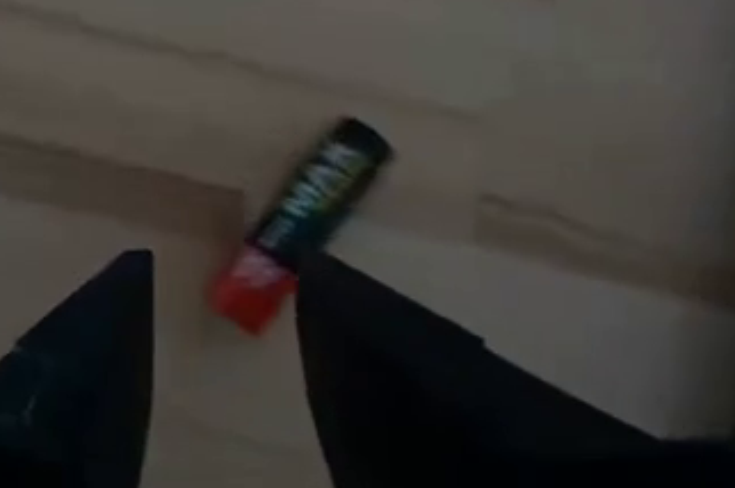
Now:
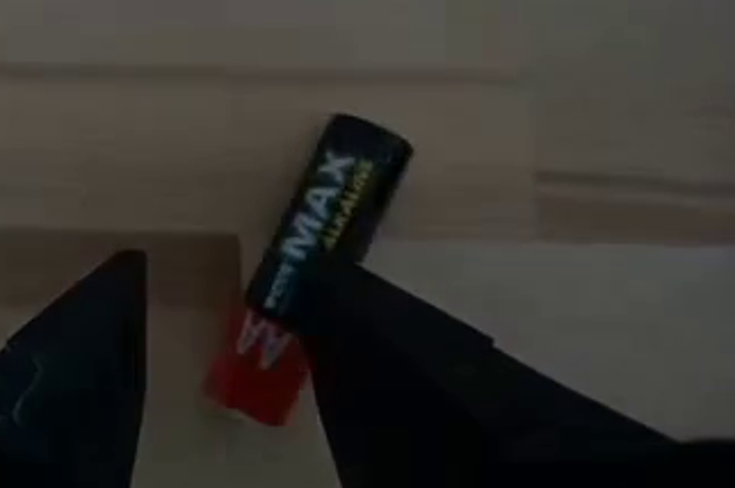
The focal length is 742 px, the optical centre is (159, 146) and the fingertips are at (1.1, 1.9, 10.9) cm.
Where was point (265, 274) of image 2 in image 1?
[265, 222]
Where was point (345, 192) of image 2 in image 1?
[341, 174]
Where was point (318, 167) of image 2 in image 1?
[321, 151]
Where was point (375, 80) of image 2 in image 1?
[370, 93]
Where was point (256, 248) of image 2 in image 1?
[259, 202]
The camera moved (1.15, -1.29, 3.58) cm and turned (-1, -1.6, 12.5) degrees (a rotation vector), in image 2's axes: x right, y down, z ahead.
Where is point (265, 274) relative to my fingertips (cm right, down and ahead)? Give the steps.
Same point in image 1: (265, 222)
Lens distortion: small
Corrected for the turn = (265, 222) rotated by (1, 1.6, -12.5) degrees = (299, 182)
Disparity in y = 182 - 274 = -92 px
Pixels from centre = 182 - 146 = 36 px
Depth = (focal length * move down - pixels from centre * move ahead) / disparity = (742 * (-1.29) - 36 * 3.58) / (-92) = (-957.18 - 128.88) / (-92) = -1086.06 / (-92) = 11.8 cm
Right of the camera = (x - centre x) * depth / focal length = (265 - 159) * 11.8 / 742 = 1.7 cm
Down from the camera = (y - centre y) * depth / focal length = (274 - 146) * 11.8 / 742 = 2.0 cm
Offset = (right, down, depth) - fingertips = (1.7, 2.0, 11.8) - (1.1, 1.9, 10.9) = (0.6, 0.1, 0.9) cm
Between the fingers? maybe
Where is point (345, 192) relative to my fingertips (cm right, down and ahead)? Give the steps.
Same point in image 1: (341, 174)
Lens distortion: small
Corrected for the turn = (341, 174) rotated by (1, 1.6, -12.5) degrees = (363, 119)
Disparity in y = 119 - 192 = -73 px
Pixels from centre = 119 - 146 = -27 px
Depth = (focal length * move down - pixels from centre * move ahead) / disparity = (742 * (-1.29) - (-27) * 3.58) / (-73) = (-957.18 - (-96.66)) / (-73) = -860.52 / (-73) = 11.8 cm
Right of the camera = (x - centre x) * depth / focal length = (345 - 159) * 11.8 / 742 = 3.0 cm
Down from the camera = (y - centre y) * depth / focal length = (192 - 146) * 11.8 / 742 = 0.7 cm
Offset = (right, down, depth) - fingertips = (3.0, 0.7, 11.8) - (1.1, 1.9, 10.9) = (1.9, -1.2, 0.9) cm
Between the fingers? maybe
